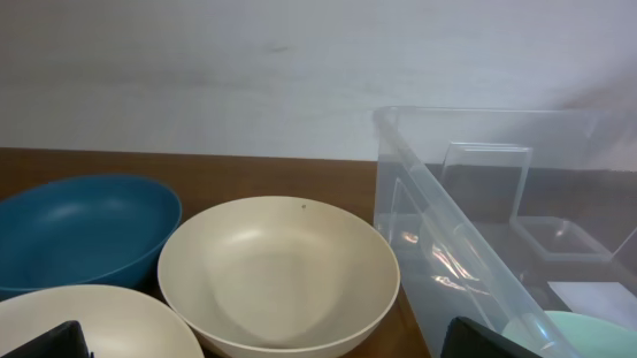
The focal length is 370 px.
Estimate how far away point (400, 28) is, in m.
0.523
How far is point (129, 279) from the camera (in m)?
0.319
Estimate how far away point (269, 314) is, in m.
0.328
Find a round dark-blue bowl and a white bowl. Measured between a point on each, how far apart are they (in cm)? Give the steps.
Round dark-blue bowl: at (78, 231), depth ~ 43.0 cm
White bowl: at (277, 269), depth ~ 37.8 cm
Offset across the image ~ 23.1 cm
Depth offset = 43.0 - 37.8 = 5.2 cm
Straight-line distance = sqrt(offset across the image**2 + depth offset**2) = sqrt(23.1**2 + 5.2**2) = 23.7 cm
